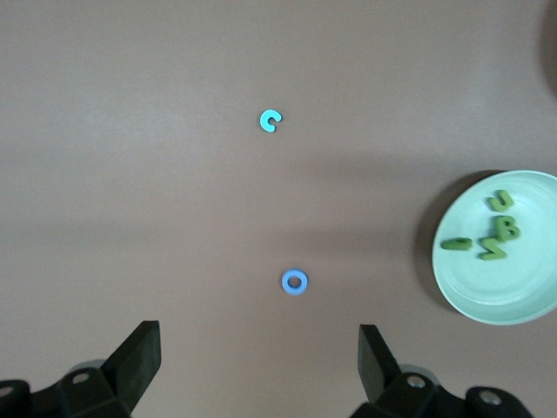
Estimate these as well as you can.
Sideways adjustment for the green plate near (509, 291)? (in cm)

That's 31.3 centimeters right.

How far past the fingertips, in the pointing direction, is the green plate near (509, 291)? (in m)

Estimated 0.275 meters.

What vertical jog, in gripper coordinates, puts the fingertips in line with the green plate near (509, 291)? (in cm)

The gripper should go 6.6 centimeters down.

